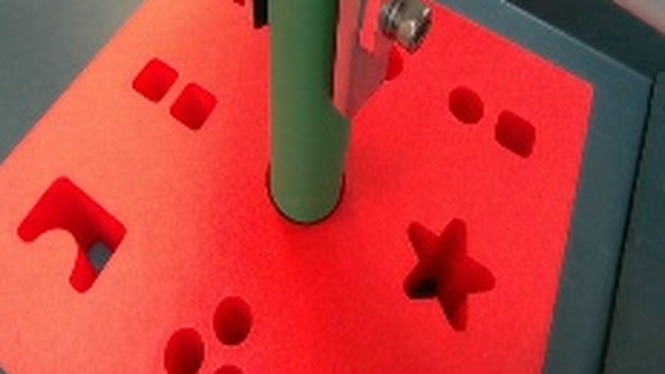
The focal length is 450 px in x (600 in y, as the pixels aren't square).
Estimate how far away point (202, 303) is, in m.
0.176
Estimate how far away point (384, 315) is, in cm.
17.5
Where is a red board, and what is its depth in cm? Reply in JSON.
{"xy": [427, 352], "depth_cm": 16.9}
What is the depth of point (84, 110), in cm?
21.8
